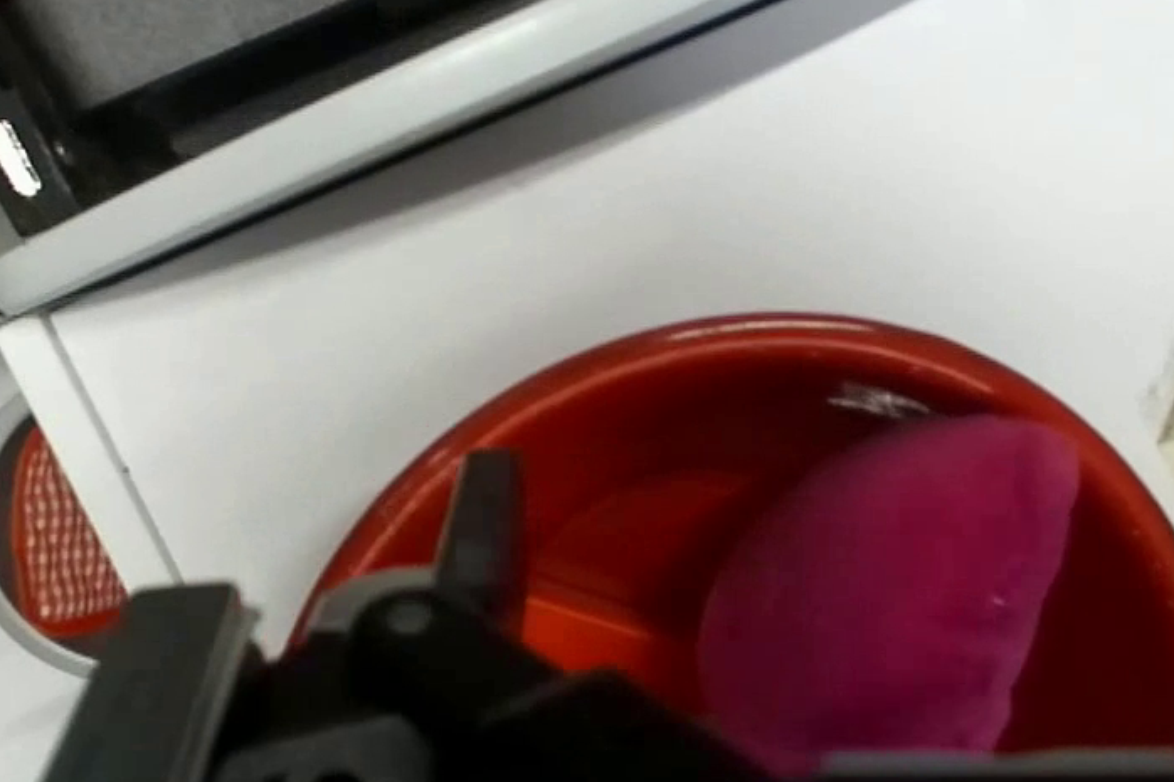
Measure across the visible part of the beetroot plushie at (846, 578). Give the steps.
Physical size ≈ 5.0 cm
Edge pixels: (738, 542), (1031, 640)
Apparent size = √((1031 - 738)² + (640 - 542)²) = 309 px
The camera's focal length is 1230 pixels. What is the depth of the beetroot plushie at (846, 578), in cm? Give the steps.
Depth = focal length × physical size / apparent size = 1230 × 5.0 / 309 = 19.9 cm
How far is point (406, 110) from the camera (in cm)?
18.2
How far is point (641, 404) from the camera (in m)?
0.202
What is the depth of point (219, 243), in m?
0.228
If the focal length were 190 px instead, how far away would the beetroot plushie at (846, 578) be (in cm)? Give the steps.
Depth = focal length × physical size / apparent size = 190 × 5.0 / 309 = 3.1 cm
